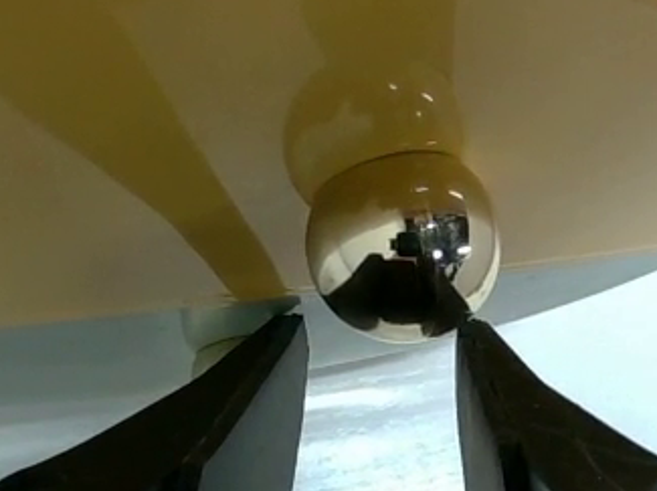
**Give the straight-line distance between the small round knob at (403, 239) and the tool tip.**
approximately 2.5in

